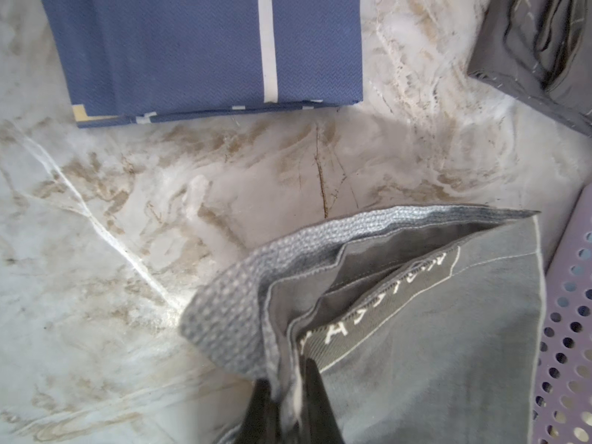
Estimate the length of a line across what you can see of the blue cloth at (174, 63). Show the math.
True size ≈ 17.6 cm
Edge pixels: (61, 63), (361, 63)
Size in the image = 361 − 61 = 300 px
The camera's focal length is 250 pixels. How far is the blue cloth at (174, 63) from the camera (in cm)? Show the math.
Depth = focal length × true size / size in the image = 250 × 17.6 / 300 = 14.7 cm
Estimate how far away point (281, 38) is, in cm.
15.1
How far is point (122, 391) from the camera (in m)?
0.20
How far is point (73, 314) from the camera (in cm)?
17.5
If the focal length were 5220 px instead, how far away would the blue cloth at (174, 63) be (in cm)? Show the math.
Depth = focal length × true size / size in the image = 5220 × 17.6 / 300 = 306.2 cm
